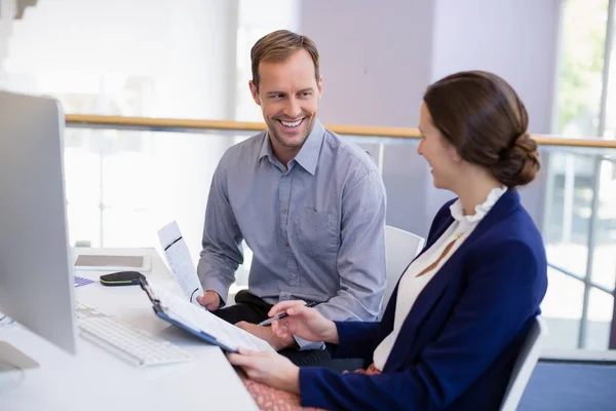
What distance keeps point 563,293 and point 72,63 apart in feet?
15.5

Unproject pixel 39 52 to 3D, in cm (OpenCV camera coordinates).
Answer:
(-233, -132, 691)

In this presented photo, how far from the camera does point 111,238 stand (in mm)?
3480

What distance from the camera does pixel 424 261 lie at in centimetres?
151

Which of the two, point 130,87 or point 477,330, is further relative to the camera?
point 130,87

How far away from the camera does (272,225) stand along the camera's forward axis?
205 centimetres

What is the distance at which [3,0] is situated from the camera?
6984mm

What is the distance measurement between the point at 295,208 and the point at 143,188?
2.44 metres

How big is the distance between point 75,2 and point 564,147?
4.98 meters

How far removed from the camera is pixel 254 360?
1.33m

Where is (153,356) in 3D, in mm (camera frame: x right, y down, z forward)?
(-248, 241, 1275)

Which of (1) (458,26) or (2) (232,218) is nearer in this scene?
(2) (232,218)

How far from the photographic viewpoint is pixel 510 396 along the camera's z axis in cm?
124

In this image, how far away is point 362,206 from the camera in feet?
6.26

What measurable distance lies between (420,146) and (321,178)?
61cm

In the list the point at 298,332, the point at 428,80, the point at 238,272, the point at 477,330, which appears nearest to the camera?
the point at 477,330

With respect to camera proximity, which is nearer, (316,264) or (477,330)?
(477,330)

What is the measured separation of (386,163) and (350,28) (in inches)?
125

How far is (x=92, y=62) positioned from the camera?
686cm

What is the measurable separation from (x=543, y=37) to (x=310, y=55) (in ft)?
15.7

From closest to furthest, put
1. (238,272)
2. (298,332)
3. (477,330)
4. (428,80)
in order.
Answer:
1. (477,330)
2. (298,332)
3. (238,272)
4. (428,80)

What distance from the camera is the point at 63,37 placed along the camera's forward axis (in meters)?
6.82

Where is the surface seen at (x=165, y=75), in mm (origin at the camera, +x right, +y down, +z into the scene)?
(-1228, -1122, 6875)
